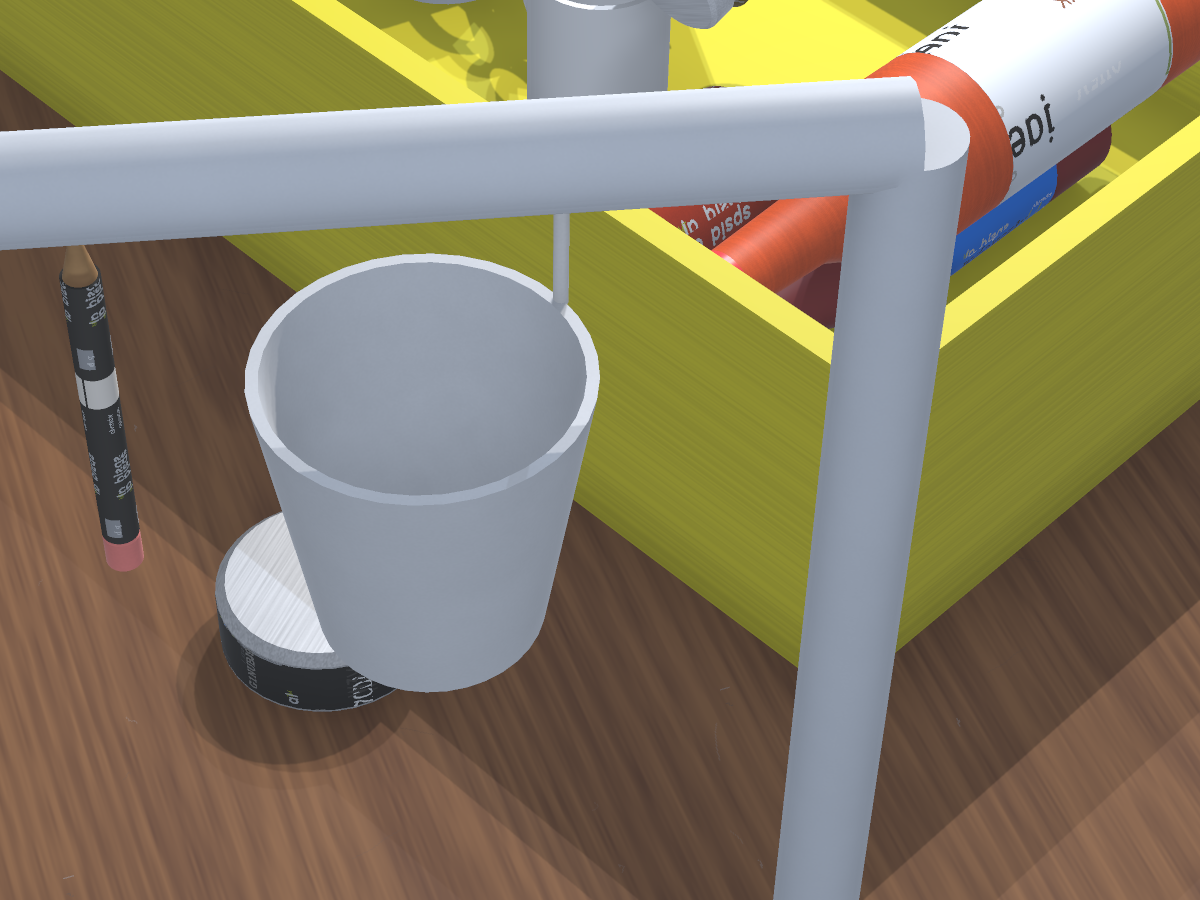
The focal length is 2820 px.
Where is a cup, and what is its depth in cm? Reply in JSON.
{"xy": [425, 421], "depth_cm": 69.9}
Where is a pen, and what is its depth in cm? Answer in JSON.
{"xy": [101, 408], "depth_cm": 66.4}
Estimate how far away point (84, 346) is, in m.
0.649
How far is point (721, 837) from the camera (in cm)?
106.2
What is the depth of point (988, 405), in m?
1.061
